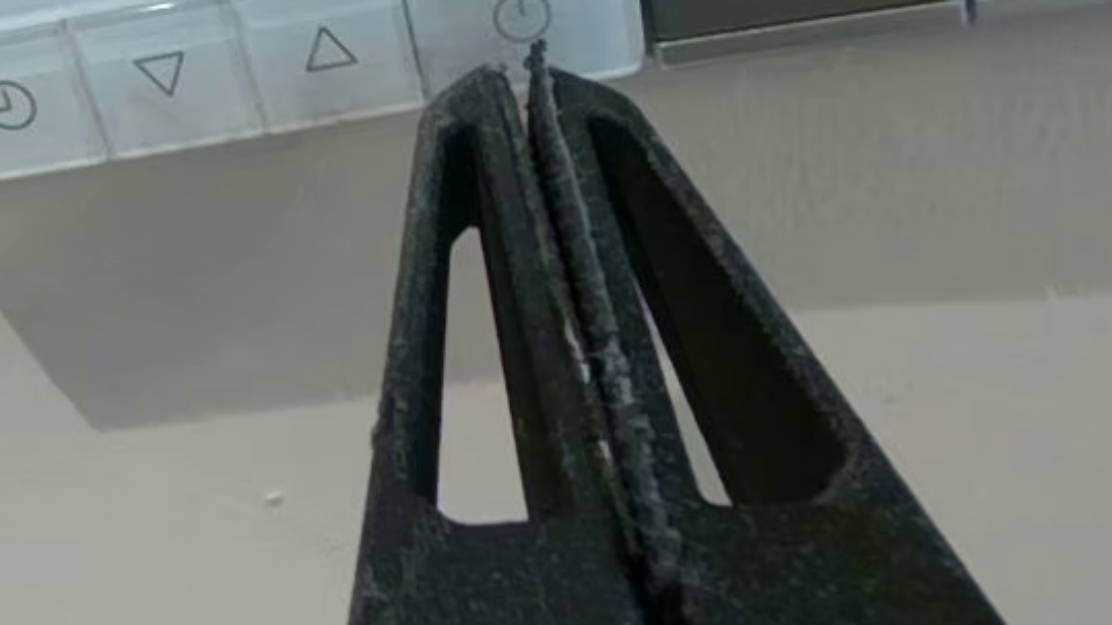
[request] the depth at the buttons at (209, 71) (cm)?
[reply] 12.4 cm from the camera.
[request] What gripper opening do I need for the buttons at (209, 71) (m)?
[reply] 0.015 m, roughly.
